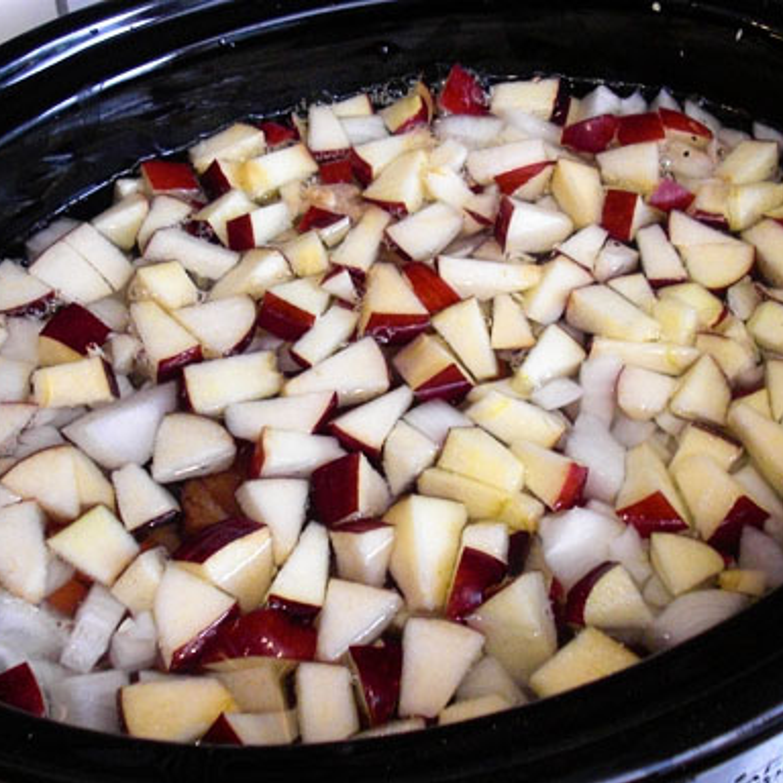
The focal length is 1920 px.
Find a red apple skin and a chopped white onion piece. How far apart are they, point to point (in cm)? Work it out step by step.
Red apple skin: pixel (266, 637), depth ≈ 45.8 cm
Chopped white onion piece: pixel (692, 616), depth ≈ 45.4 cm
Offset across the image ≈ 10.1 cm
Depth offset = 45.8 − 45.4 = 0.4 cm
Distance = √(offset across the image² + depth offset²) = √(10.1² + 0.4²) = 10.1 cm
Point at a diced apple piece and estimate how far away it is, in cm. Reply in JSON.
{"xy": [425, 549], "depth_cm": 47.5}
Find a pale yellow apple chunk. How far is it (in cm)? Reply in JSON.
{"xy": [582, 663], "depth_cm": 44.3}
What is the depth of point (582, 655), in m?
0.444
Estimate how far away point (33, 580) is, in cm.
48.3
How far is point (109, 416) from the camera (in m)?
0.517
